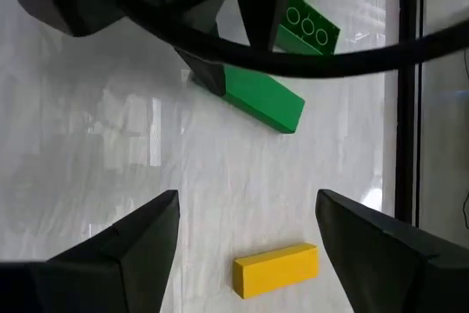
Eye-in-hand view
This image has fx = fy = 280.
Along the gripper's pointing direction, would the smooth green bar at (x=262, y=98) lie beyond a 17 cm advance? No
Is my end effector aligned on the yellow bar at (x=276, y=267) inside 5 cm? No
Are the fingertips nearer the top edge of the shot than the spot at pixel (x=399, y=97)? No
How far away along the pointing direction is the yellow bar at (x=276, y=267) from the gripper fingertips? 8.1 cm
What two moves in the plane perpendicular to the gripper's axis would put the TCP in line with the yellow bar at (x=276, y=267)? Right: 3.5 cm, down: 10.3 cm
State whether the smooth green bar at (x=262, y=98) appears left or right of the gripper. Right
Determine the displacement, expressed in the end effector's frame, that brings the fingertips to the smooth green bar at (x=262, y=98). Right: 2.3 cm, up: 2.2 cm, forward: 12.0 cm
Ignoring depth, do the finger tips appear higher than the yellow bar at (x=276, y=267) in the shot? Yes
